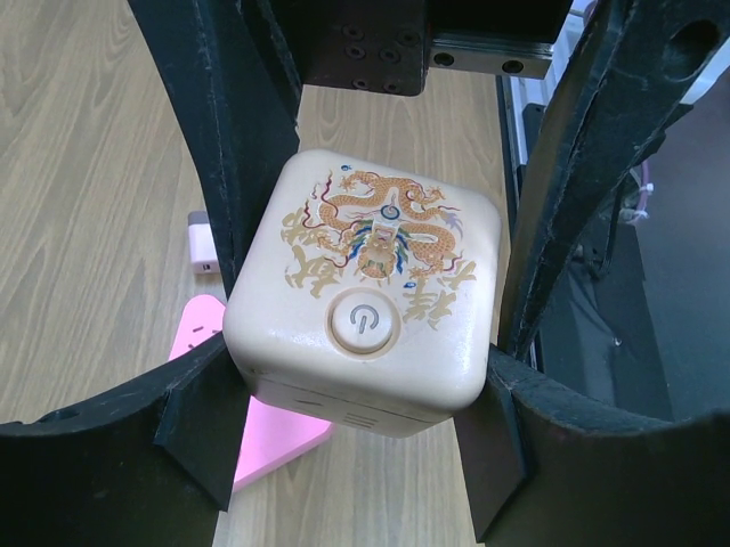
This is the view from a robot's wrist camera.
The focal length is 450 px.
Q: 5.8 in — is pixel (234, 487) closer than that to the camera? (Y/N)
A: N
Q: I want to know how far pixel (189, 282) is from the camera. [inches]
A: Looks like 13.9 in.
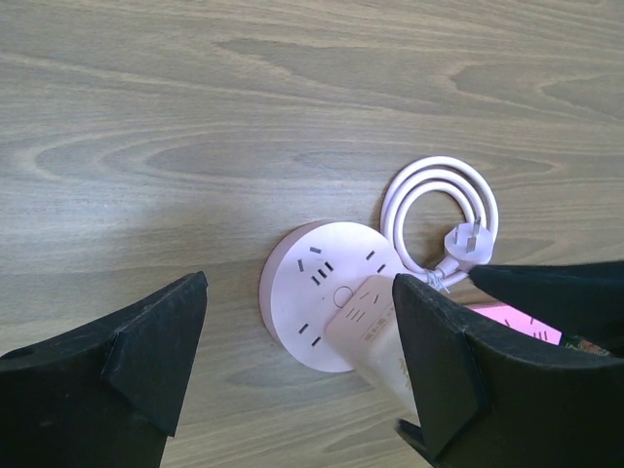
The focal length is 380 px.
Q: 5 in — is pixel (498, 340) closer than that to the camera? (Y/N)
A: Y
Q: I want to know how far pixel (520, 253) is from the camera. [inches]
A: Looks like 13.8 in.
